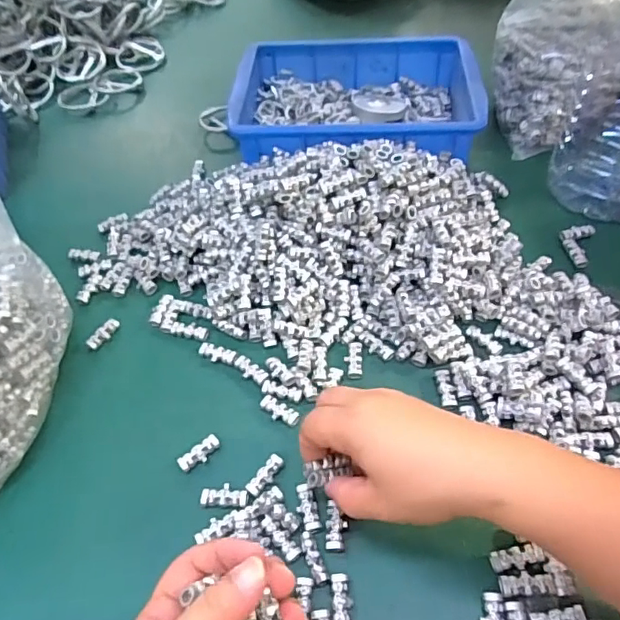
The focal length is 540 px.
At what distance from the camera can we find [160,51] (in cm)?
73.4

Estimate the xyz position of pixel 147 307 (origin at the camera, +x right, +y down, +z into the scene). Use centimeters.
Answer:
(-13.9, -0.2, 46.2)

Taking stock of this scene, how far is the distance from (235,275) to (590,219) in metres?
0.339

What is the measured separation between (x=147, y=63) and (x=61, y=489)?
57.9 centimetres

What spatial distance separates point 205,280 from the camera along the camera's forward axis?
464mm

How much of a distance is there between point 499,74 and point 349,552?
0.494 m

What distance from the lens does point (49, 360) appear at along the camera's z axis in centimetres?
38.8

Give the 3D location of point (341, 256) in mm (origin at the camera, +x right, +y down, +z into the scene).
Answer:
(26, -45, 448)

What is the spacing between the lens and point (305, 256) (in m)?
0.444

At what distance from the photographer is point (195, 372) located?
0.415 meters

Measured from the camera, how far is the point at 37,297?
0.407m

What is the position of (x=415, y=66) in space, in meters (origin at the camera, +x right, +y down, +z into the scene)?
(0.119, -0.276, 0.609)

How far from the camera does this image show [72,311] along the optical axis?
456 mm

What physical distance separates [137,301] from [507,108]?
426 mm

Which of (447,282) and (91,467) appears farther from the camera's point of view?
(447,282)

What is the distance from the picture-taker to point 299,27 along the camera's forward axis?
0.793 meters

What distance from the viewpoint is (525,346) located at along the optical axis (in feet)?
1.344

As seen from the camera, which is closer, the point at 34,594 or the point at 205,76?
the point at 34,594

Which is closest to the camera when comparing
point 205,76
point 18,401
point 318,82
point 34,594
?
point 34,594

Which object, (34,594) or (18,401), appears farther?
(18,401)

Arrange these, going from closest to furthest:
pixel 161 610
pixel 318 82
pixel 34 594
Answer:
pixel 161 610 → pixel 34 594 → pixel 318 82

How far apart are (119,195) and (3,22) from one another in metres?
0.314

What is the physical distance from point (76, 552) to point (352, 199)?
0.324 metres
